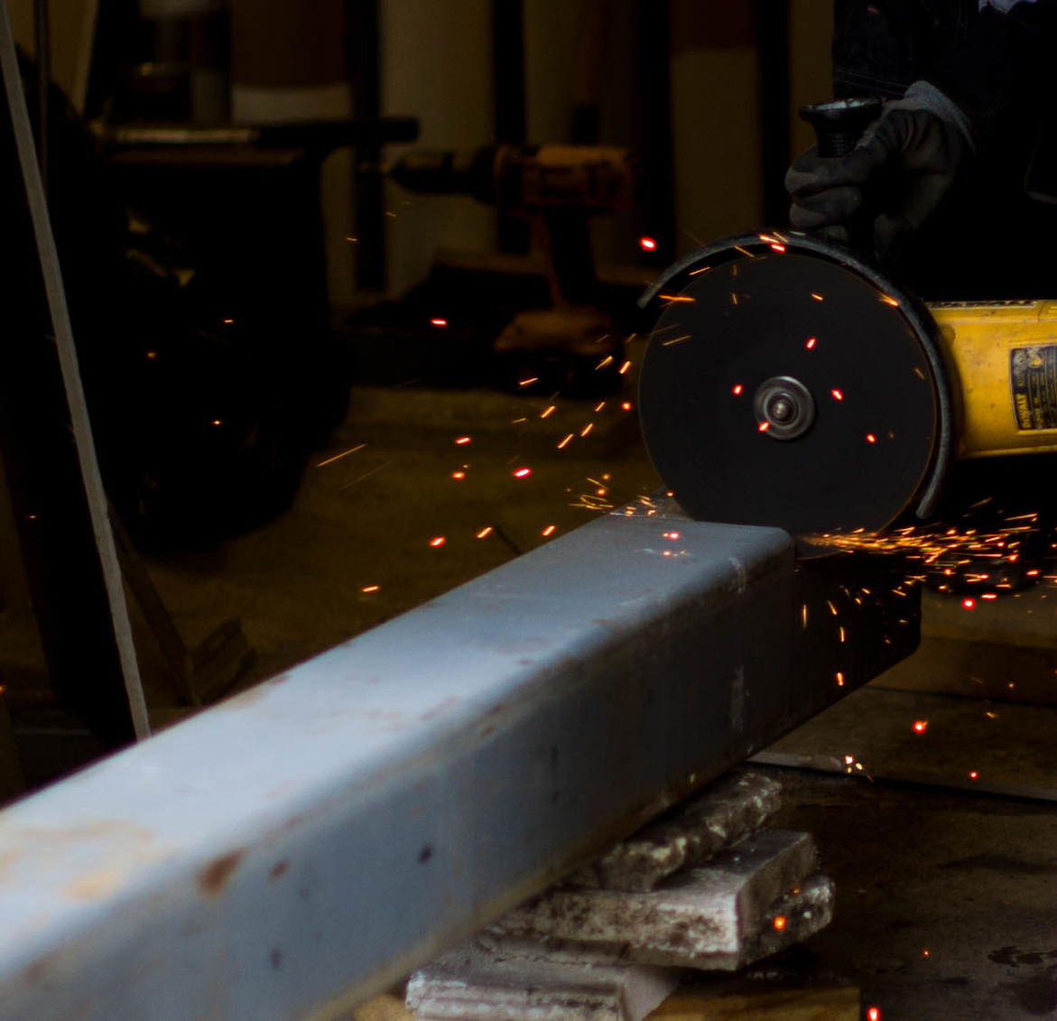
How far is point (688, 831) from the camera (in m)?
2.762
